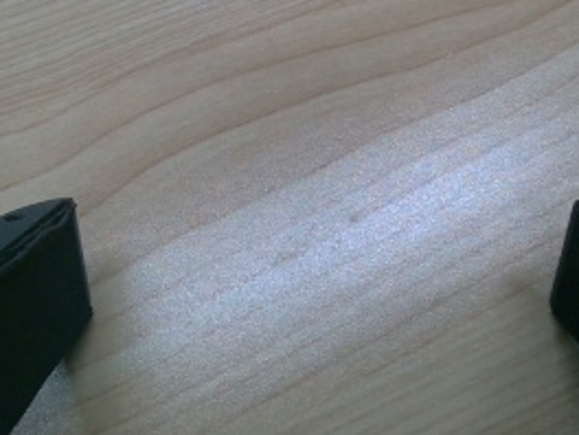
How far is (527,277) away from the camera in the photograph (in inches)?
3.94

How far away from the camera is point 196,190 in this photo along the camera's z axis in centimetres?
10.7

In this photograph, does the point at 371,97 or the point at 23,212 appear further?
the point at 371,97

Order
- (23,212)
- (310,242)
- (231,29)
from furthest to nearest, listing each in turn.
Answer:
(231,29) → (310,242) → (23,212)

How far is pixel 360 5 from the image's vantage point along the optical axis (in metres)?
0.130

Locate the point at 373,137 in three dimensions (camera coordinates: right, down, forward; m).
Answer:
(0.020, -0.019, 0.113)

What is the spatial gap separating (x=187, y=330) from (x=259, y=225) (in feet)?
0.088

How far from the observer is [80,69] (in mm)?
120

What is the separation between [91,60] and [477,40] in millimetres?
100

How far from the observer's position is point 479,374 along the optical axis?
0.302ft

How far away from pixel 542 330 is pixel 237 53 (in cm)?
9.5

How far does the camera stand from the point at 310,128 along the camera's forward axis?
0.114 metres

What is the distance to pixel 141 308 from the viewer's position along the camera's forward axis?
97mm

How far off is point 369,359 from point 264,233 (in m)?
0.034

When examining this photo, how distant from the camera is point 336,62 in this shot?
0.401 ft

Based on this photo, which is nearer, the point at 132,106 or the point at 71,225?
the point at 71,225

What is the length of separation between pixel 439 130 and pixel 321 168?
0.031 meters

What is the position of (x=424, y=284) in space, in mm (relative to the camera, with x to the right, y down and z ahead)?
(28, 14, 99)

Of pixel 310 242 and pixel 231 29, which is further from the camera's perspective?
pixel 231 29

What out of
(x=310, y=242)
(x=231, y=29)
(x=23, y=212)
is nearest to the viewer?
(x=23, y=212)

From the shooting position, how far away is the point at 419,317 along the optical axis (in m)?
0.097

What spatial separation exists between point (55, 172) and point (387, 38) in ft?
0.291

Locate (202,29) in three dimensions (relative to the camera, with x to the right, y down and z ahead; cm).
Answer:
(-2.3, -4.9, 12.6)
